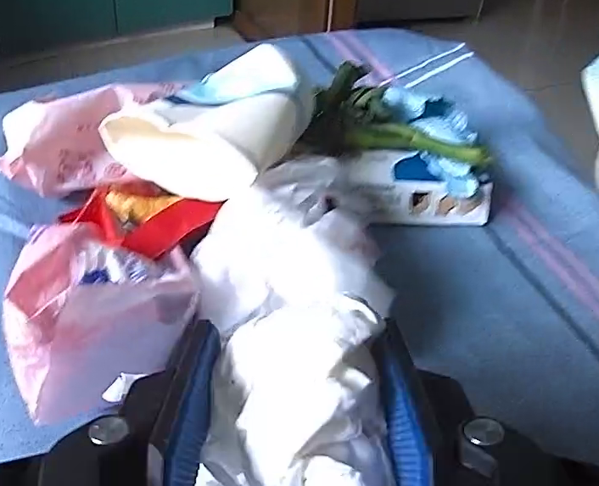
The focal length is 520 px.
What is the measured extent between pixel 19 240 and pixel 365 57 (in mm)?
295

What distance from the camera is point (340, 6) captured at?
51.68 inches

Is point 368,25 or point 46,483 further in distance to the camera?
point 368,25

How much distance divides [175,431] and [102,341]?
0.080 m

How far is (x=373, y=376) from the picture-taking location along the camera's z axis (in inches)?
4.40

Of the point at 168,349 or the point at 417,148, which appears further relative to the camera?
the point at 417,148

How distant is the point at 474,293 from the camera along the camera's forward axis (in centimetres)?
23.9

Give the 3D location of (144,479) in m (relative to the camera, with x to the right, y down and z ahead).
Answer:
(-0.024, 0.037, 0.073)

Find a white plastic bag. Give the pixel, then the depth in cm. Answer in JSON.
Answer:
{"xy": [282, 254], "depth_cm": 17.6}

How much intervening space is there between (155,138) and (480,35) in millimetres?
2030

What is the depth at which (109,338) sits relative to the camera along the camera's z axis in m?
0.154

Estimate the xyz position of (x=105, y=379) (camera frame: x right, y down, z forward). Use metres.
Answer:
(-0.064, 0.046, 0.163)

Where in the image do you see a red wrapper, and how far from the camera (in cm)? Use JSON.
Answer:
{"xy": [146, 211], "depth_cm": 21.1}

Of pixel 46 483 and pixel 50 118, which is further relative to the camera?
pixel 50 118

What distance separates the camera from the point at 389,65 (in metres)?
0.391

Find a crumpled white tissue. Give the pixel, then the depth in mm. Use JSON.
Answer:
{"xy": [316, 449], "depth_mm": 97}

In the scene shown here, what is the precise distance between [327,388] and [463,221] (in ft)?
0.630

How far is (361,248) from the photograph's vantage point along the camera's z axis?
18.5cm

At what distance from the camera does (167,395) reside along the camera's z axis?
0.091 meters

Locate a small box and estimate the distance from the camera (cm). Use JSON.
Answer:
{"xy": [417, 194], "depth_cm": 26.0}

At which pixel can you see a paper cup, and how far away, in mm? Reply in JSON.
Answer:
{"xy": [197, 135], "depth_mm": 200}

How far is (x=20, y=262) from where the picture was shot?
0.157 m
